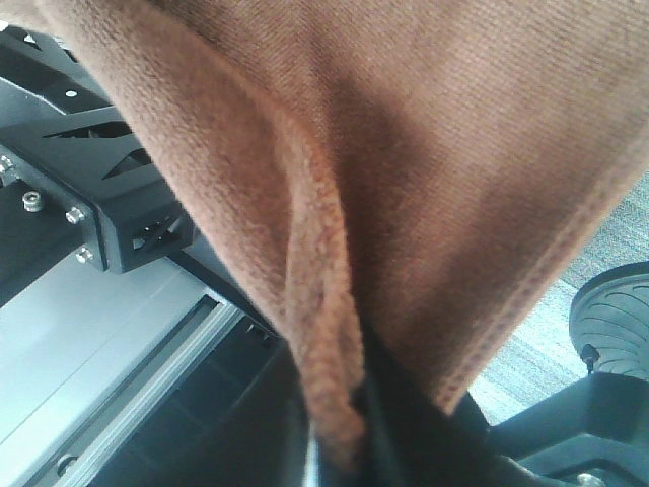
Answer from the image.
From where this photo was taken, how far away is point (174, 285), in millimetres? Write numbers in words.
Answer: Four hundred twenty-seven millimetres.
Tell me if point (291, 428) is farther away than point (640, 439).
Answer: No.
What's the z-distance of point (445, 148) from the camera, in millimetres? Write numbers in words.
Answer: One hundred twenty-six millimetres.
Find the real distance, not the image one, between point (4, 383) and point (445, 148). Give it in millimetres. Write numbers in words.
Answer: Three hundred seventy-one millimetres.
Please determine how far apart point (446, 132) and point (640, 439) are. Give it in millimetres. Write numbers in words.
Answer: One hundred twenty-nine millimetres.
